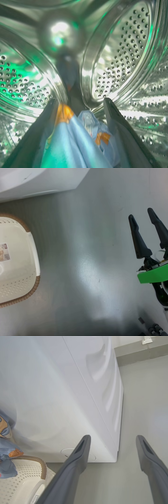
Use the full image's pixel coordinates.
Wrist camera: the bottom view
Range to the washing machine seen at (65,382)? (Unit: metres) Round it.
About 0.17 m.
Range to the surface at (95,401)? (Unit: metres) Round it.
About 0.25 m.
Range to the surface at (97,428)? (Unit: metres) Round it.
About 0.24 m.
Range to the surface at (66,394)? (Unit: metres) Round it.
About 0.18 m.
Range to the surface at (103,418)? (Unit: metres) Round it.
About 0.28 m.
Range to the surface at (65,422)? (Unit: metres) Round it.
About 0.23 m.
